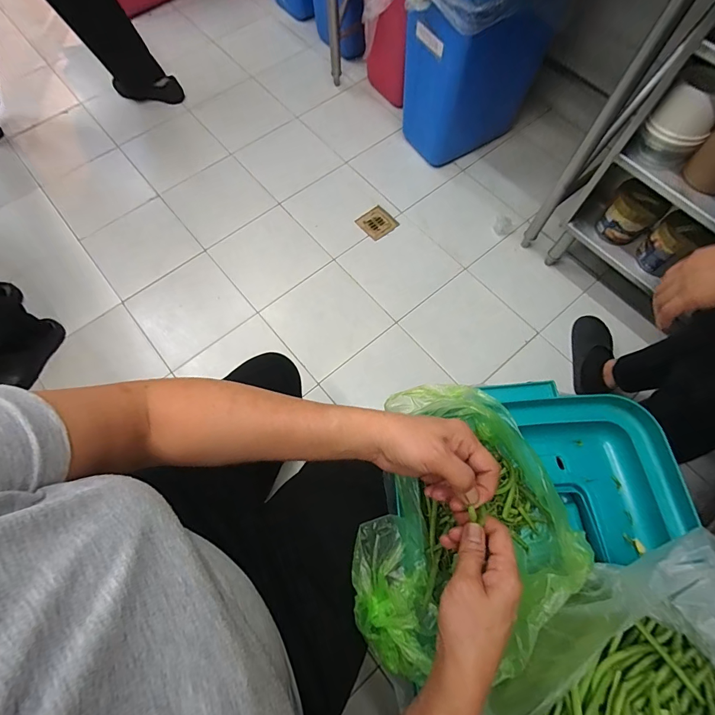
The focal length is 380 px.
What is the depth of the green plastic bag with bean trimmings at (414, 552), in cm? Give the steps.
Edges: (422, 385), (422, 684)
Real size: about 32.0 cm
Size in the image = 684 - 385 = 299 px
Depth = focal length * real size / size in the image = 380 * 32.0 / 299 = 40.7 cm
